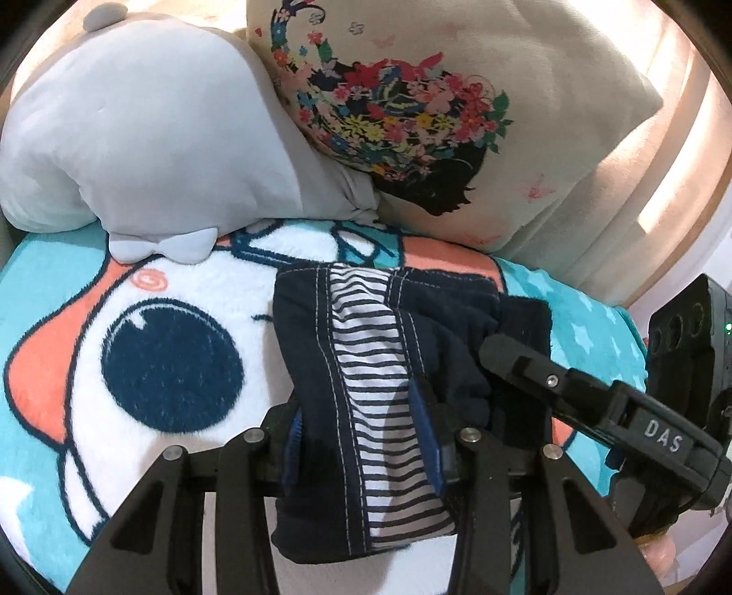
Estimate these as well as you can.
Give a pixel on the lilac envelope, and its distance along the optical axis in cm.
Not found.

Say how far pixel (554, 239) is from pixel (466, 109). [cm] Number only.
29.2

Point to the pants, then give the depth in cm.
(366, 347), 12.7 centimeters

Find the distance between pixel (130, 304) and the camera. [cm] Number only.
14.9

Find a grey plush pillow. Give the pixel, then the depth in cm.
(151, 137), 11.5 centimeters

